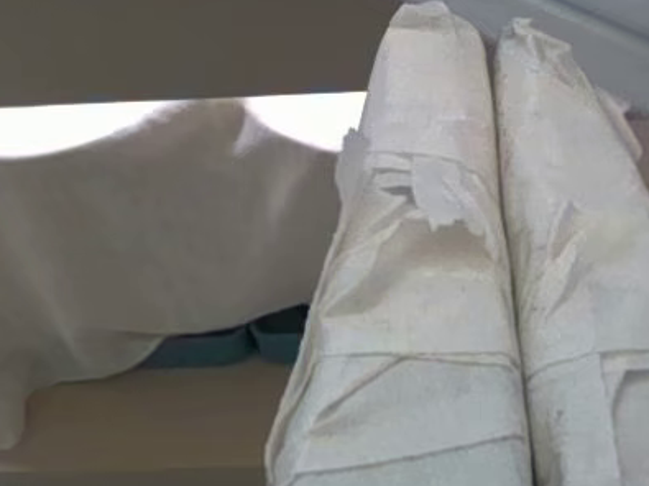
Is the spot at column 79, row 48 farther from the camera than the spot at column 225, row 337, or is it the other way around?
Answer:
The spot at column 225, row 337.
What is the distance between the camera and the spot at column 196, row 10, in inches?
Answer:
18.4 in.
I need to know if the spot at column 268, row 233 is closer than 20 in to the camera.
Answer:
No.
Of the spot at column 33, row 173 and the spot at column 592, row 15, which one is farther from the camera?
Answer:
The spot at column 33, row 173.
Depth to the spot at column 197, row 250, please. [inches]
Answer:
30.2 in.
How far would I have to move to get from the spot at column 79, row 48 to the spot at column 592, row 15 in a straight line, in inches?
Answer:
10.1 in.
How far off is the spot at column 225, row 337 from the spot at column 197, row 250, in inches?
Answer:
4.5 in.
